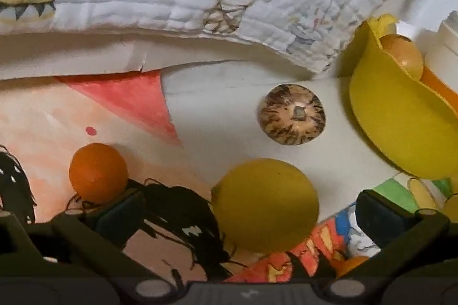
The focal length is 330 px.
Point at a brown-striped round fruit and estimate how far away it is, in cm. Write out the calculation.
Pixel: (292, 122)
Edges: (262, 129), (320, 100)
Apparent size = sqrt((320 - 262)^2 + (129 - 100)^2) = 65 px
Physical size: about 5.2 cm
Distance = focal length * physical size / apparent size = 330 * 5.2 / 65 = 26.4 cm
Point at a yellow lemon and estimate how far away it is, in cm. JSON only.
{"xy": [265, 206], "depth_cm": 16.8}
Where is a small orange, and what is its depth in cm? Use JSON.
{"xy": [98, 173], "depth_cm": 15.8}
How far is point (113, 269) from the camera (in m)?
0.065
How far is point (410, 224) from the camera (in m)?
0.100
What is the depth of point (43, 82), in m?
0.183
